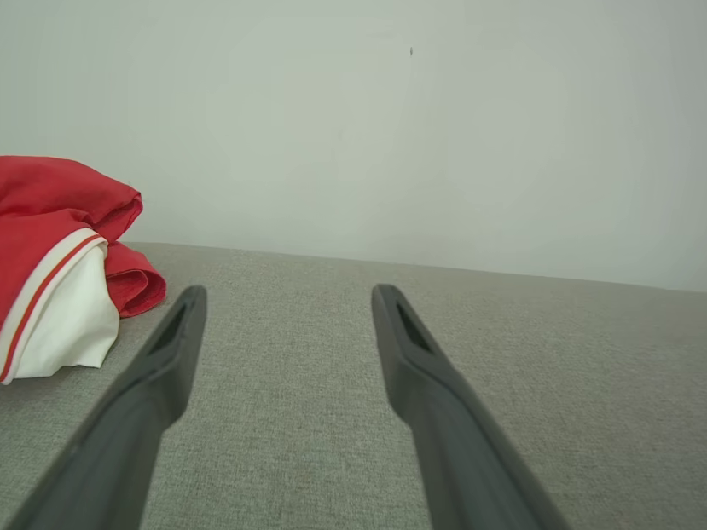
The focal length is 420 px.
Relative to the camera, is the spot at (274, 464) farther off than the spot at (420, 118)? No.
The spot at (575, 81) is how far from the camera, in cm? It's 57.9 cm away.
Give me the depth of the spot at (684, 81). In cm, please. I'd say 59.2 cm.
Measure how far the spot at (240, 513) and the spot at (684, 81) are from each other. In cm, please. Estimated: 72.2 cm.
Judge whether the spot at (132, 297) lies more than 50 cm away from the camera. No.
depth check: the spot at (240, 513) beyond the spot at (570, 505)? No.
